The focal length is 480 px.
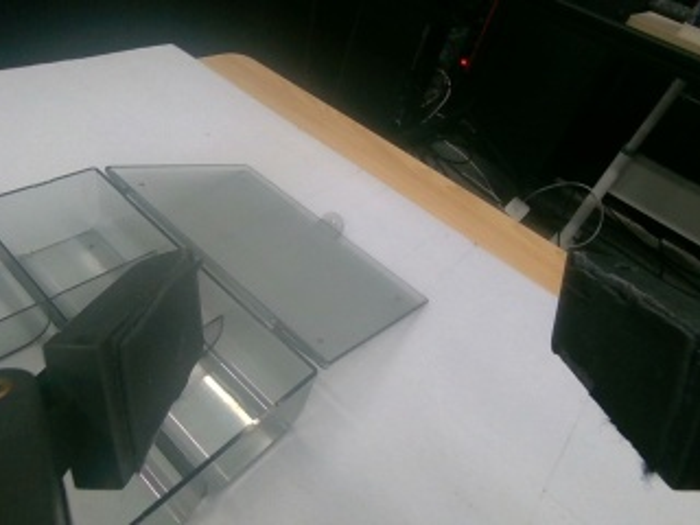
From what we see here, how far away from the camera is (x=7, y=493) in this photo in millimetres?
45

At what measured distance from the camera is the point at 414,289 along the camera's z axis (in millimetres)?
328

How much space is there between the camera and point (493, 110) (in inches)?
71.58

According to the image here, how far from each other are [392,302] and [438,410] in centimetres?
7.8

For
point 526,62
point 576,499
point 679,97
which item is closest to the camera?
point 576,499

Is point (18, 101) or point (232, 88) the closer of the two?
point (18, 101)

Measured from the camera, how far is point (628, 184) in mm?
1513

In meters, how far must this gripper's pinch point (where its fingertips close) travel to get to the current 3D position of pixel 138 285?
0.054

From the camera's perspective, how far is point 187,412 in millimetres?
227

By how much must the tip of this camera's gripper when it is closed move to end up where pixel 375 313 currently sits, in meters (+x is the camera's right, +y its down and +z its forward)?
(0.009, 0.026, 0.191)

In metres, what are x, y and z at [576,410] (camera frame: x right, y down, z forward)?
(0.136, 0.089, 0.288)

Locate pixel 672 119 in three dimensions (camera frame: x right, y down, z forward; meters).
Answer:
(0.917, -0.407, 1.359)

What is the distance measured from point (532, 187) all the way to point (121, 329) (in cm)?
181.3

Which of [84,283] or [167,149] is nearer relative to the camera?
[84,283]

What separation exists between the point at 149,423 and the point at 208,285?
17.3cm

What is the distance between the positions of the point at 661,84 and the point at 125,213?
1.541 m

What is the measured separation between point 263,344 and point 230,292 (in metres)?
0.030

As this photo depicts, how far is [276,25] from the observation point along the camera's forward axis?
1.397 m

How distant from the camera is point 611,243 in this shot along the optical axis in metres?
1.756

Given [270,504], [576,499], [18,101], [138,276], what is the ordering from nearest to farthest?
[138,276] → [270,504] → [576,499] → [18,101]

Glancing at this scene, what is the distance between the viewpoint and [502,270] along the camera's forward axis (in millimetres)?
371

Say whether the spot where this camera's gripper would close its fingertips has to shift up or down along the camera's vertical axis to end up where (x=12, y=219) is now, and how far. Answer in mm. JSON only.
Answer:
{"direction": "up", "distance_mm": 29}

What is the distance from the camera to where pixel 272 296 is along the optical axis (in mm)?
293

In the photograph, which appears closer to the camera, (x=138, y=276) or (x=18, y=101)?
(x=138, y=276)

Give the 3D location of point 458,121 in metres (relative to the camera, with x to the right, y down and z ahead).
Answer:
(0.450, -0.587, 1.985)

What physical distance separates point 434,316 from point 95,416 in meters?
0.269

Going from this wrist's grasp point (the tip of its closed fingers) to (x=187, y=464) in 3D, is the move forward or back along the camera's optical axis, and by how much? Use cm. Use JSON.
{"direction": "forward", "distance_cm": 9.7}
